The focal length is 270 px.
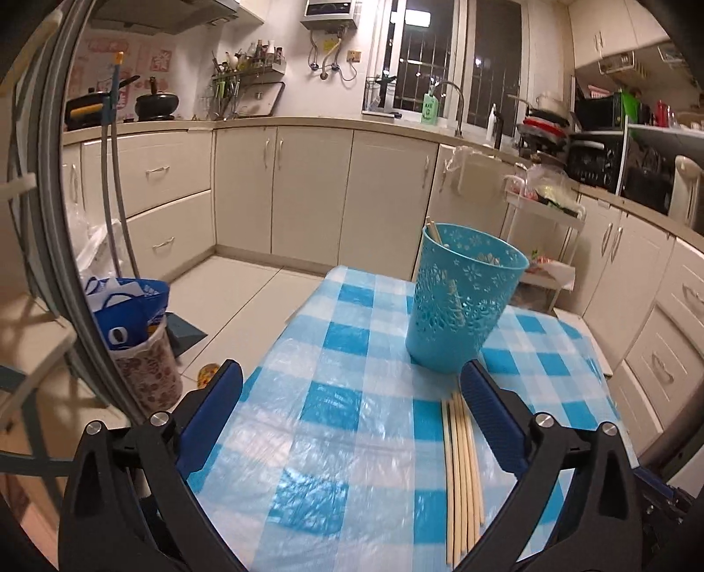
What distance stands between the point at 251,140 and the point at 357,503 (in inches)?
55.94

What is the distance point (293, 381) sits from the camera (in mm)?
280

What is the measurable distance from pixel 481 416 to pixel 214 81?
2.178m

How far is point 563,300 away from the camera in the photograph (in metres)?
0.997

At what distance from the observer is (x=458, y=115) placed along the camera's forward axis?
1.336 m

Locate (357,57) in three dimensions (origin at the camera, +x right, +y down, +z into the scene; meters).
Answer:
(0.048, -1.471, 1.282)

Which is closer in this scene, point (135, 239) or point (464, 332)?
point (464, 332)

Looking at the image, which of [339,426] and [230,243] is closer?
[339,426]

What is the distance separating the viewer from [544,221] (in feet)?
3.385

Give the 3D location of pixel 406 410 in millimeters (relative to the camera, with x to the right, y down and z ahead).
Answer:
(60, 134, 265)

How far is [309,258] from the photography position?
1395 millimetres

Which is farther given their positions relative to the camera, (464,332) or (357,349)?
(357,349)

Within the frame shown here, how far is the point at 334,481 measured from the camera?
185 mm

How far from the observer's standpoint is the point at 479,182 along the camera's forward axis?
3.091ft

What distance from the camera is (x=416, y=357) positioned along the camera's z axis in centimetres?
33.5

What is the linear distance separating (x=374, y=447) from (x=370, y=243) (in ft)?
3.700

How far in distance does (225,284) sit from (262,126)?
0.804 meters

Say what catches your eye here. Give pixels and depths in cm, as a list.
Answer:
- teal cut-out plastic holder (462, 303): 26.4 cm
- blue bag (141, 335): 48.8 cm
- blue-checked tablecloth (335, 409): 25.5 cm
